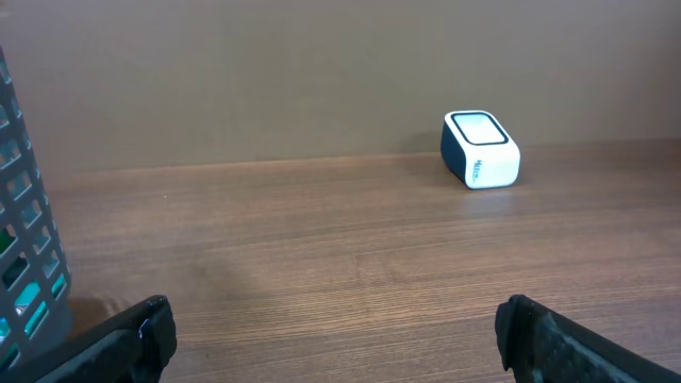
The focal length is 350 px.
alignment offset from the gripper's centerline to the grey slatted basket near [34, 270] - left 22.9 centimetres, down 9.3 centimetres
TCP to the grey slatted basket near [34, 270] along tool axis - 13.2 centimetres
